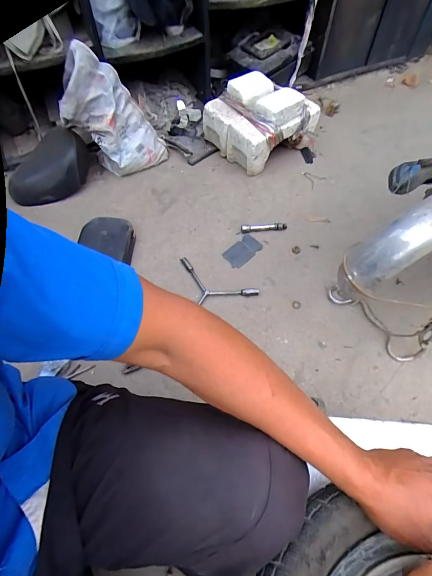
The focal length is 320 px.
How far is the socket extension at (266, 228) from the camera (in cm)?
104.1
